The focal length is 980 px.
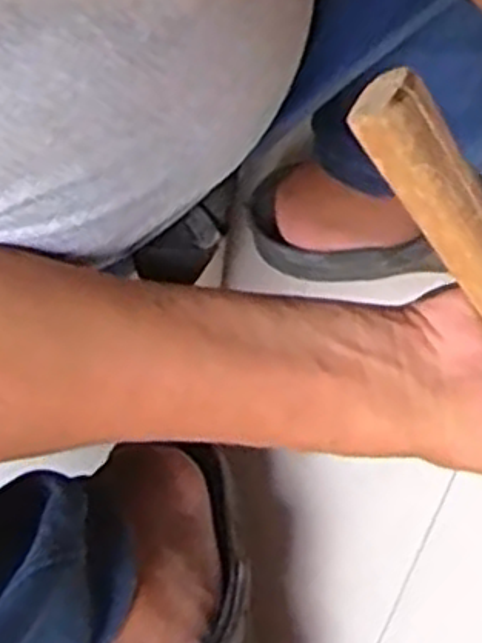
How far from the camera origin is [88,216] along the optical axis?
364 mm

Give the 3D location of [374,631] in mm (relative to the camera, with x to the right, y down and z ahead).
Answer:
(86, 198, 616)

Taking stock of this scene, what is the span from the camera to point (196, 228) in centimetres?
41.9

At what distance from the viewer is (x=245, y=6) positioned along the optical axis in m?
0.34

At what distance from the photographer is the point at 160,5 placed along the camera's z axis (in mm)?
317

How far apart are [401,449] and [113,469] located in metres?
0.23

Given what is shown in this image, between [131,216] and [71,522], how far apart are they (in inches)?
6.67

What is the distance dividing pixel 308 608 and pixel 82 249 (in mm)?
333

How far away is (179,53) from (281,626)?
1.288 feet

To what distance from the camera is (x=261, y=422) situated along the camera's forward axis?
36.8cm

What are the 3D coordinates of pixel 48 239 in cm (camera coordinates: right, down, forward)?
(-7.0, -3.0, 36.8)

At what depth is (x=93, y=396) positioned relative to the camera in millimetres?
351

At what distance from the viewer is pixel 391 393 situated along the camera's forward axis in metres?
0.38

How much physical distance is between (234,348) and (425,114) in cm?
11.1

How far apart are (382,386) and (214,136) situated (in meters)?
0.12

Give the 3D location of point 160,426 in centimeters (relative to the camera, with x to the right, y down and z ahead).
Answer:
(-2.9, 3.9, 36.4)

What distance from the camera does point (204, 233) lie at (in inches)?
16.55

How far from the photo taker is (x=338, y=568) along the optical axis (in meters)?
0.63
